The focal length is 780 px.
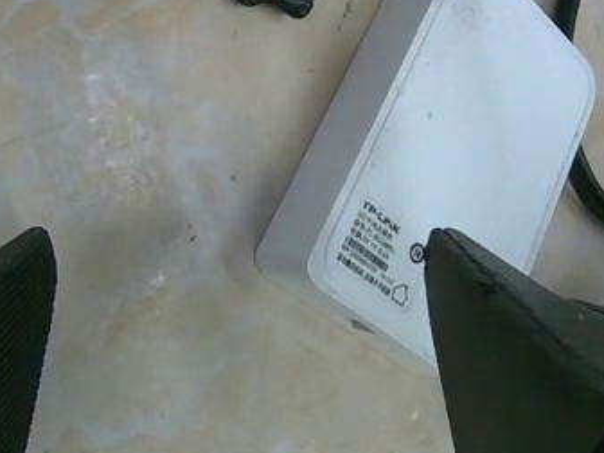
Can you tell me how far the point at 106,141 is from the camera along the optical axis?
0.171 meters

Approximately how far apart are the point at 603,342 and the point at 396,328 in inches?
4.01

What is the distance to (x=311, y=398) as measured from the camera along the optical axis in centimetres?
20.9

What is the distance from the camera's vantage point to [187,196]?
0.184m

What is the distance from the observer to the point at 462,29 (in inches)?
7.96

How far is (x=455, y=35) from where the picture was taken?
20.1 centimetres

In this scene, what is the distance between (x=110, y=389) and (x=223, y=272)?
0.038 meters

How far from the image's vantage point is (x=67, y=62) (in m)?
0.164

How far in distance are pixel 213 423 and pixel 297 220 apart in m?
0.053

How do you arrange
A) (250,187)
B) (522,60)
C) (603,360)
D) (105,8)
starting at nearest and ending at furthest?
(603,360), (105,8), (250,187), (522,60)

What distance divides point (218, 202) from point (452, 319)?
0.074 metres

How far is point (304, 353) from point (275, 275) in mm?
26

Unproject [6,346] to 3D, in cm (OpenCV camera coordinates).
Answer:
(-4.4, 1.8, 11.5)

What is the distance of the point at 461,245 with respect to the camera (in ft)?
0.443

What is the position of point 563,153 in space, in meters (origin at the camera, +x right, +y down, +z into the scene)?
(0.075, -0.021, 0.229)

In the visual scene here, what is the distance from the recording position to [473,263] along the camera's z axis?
12.6 centimetres

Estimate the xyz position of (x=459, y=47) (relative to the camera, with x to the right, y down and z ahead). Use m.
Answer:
(0.041, -0.047, 0.202)

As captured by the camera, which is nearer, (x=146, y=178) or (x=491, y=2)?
(x=146, y=178)

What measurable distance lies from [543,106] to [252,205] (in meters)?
0.090

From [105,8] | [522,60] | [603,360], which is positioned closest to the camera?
[603,360]

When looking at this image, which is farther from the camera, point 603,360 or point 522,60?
point 522,60

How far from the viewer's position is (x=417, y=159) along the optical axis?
7.72 inches
